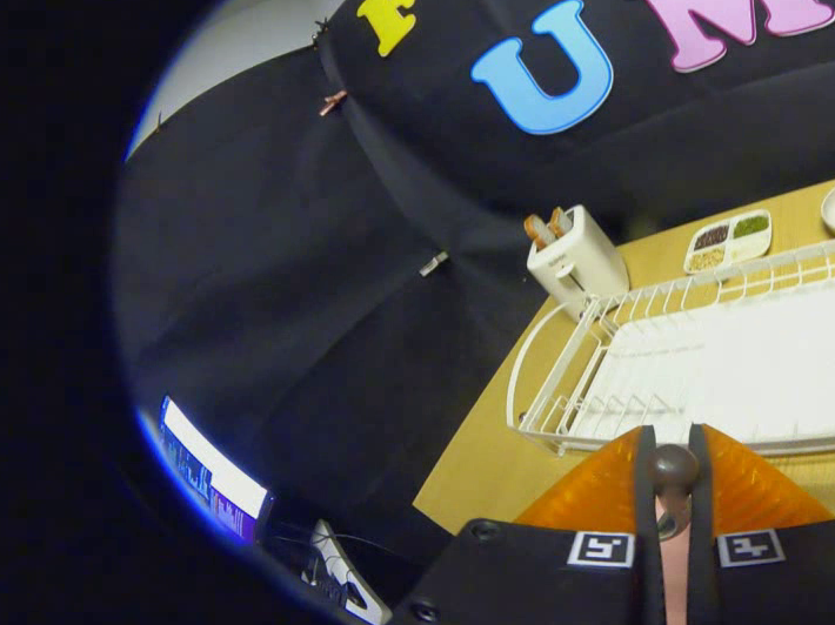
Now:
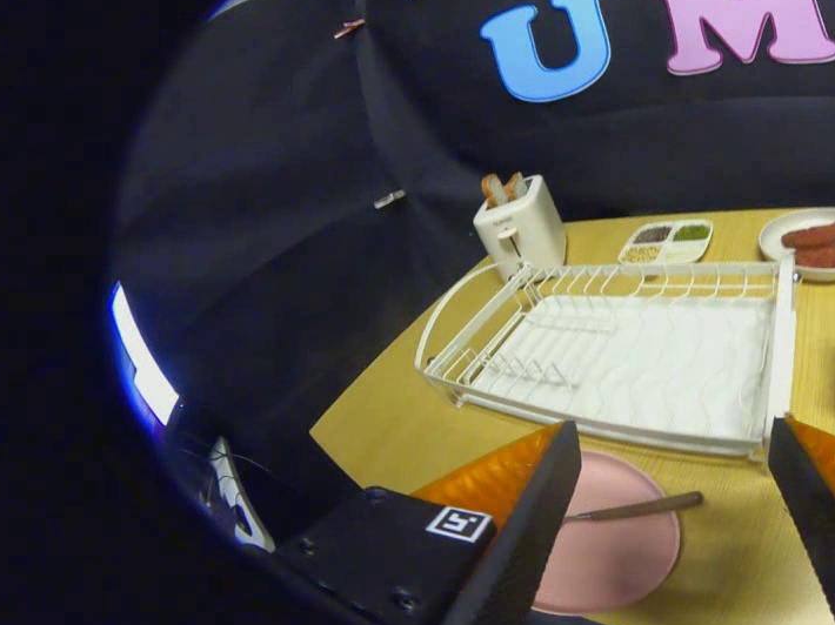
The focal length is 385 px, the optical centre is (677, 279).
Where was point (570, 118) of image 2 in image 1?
[592, 140]
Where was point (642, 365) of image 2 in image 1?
[748, 372]
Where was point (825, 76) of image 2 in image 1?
[829, 41]
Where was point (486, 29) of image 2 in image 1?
[476, 72]
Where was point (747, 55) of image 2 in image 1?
[748, 37]
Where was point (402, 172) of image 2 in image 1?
[438, 233]
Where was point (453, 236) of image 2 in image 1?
[509, 286]
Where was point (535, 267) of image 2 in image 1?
[603, 298]
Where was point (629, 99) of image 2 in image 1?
[645, 107]
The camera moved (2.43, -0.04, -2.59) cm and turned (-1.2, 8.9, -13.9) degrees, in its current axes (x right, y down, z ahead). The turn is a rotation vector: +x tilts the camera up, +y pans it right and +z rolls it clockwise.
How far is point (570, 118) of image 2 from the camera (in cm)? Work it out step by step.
In image 1: (592, 140)
Lens distortion: too large to triangulate
Depth by eye ≈ 76.2 cm
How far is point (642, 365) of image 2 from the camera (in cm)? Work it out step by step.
In image 1: (748, 372)
Lens distortion: too large to triangulate
Depth by eye ≈ 41.9 cm
